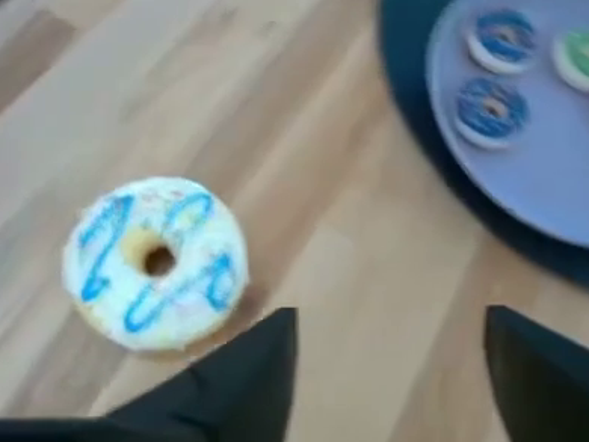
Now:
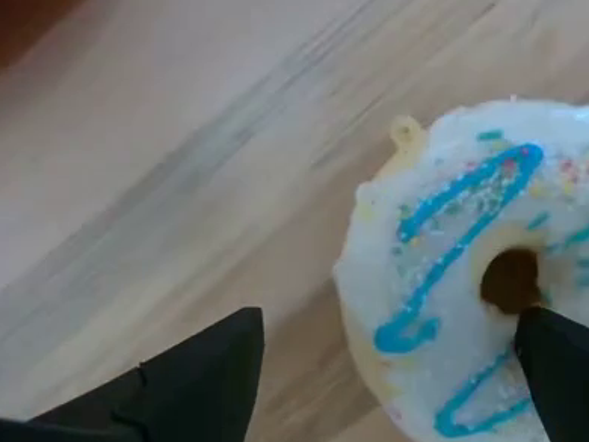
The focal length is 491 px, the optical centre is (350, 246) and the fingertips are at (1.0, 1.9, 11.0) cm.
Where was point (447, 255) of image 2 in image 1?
[105, 249]
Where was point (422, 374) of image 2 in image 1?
[108, 304]
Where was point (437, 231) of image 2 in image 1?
[97, 240]
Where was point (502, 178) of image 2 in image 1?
[118, 210]
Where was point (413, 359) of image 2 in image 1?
[101, 298]
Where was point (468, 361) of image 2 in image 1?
[130, 290]
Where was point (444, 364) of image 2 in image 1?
[118, 294]
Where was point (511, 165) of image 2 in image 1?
[120, 204]
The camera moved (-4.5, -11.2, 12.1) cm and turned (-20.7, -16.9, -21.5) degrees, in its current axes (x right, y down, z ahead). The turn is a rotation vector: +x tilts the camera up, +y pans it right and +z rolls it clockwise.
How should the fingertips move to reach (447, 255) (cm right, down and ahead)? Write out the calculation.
Same point in image 1: (105, 249)
Lens distortion: small
Corrected for the turn = (105, 249) rotated by (20.7, 16.9, 21.5) degrees = (300, 9)
Disparity in y = 9 − 255 = -246 px
Pixels from centre = 9 − 246 = -237 px
Depth = (focal length × move down − pixels from centre × move ahead) / disparity = (491 × (-11.2) − (-237) × 12.1) / (-246) = (-5499.2 − (-2867.7)) / (-246) = -2631.5 / (-246) = 10.7 cm
Right of the camera = (x − centre x) × depth / focal length = (447 − 350) × 10.7 / 491 = 2.1 cm
Down from the camera = (y − centre y) × depth / focal length = (255 − 246) × 10.7 / 491 = 0.2 cm
From the fingertips = (right, down, depth) − fingertips = (2.1, 0.2, 10.7) − (1.0, 1.9, 11.0) = (1.1, -1.7, -0.3) cm
Is that point where the fingertips would close? maybe
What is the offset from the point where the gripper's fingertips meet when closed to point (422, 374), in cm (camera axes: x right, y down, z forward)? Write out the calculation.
Same point in image 1: (108, 304)
Lens distortion: small
Corrected for the turn = (108, 304) rotated by (20.7, 16.9, 21.5) degrees = (289, 66)
Disparity in y = 66 − 374 = -308 px
Pixels from centre = 66 − 246 = -180 px
Depth = (focal length × move down − pixels from centre × move ahead) / disparity = (491 × (-11.2) − (-180) × 12.1) / (-308) = (-5499.2 − (-2178)) / (-308) = -3321.2 / (-308) = 10.8 cm
Right of the camera = (x − centre x) × depth / focal length = (422 − 350) × 10.8 / 491 = 1.6 cm
Down from the camera = (y − centre y) × depth / focal length = (374 − 246) × 10.8 / 491 = 2.8 cm
From the fingertips = (right, down, depth) − fingertips = (1.6, 2.8, 10.8) − (1.0, 1.9, 11.0) = (0.6, 0.9, -0.2) cm
Is that point where the fingertips would close? yes
